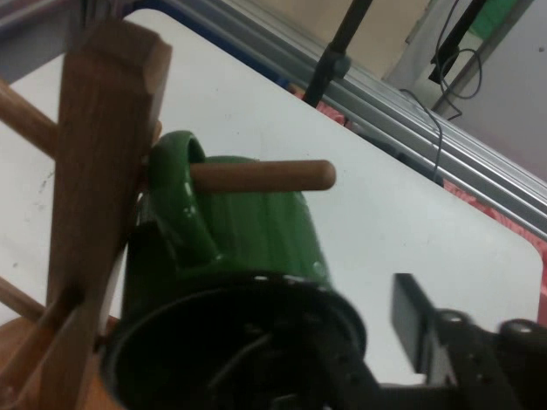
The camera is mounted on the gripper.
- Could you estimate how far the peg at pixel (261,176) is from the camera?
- Roughly 153 mm from the viewpoint.
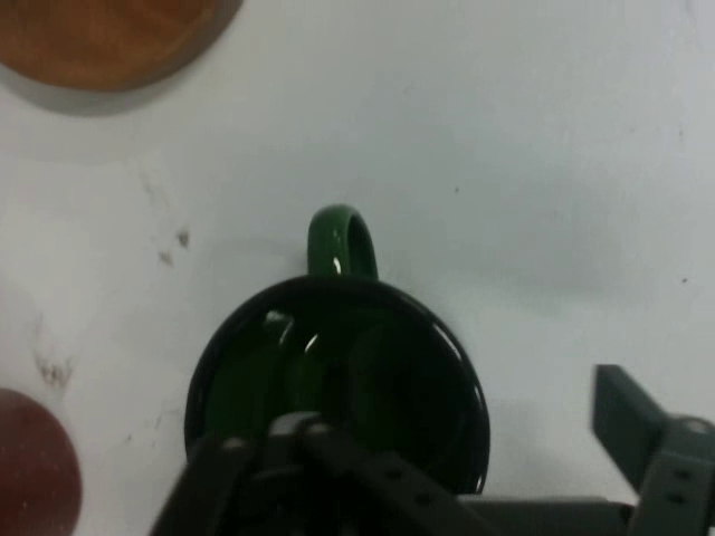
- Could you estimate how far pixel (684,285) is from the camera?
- Roughly 258 mm from the viewpoint.
